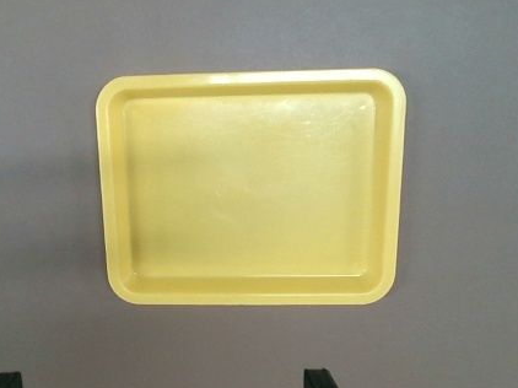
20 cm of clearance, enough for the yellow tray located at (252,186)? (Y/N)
N
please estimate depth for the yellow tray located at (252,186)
553 mm
